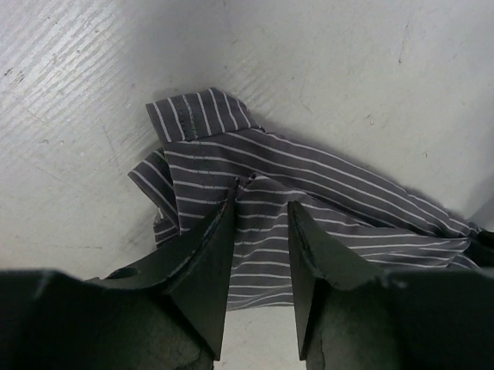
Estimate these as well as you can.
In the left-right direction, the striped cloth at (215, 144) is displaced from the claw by 0.9 inches to the left.
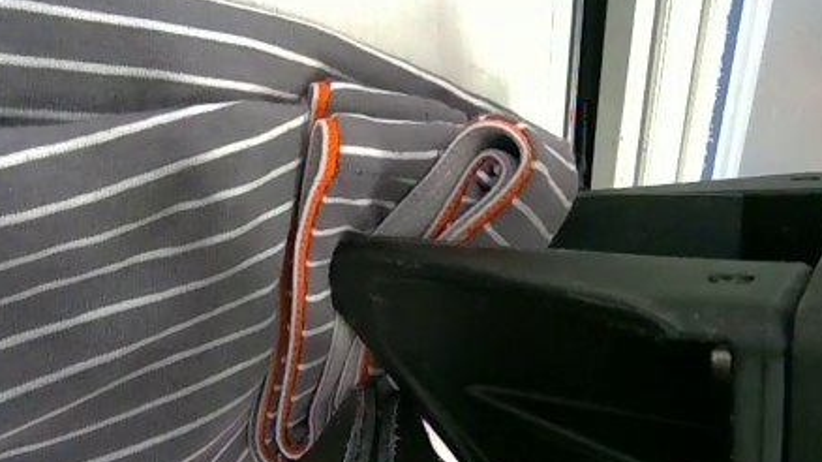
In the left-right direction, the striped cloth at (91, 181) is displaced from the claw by 1.6 inches to the left.
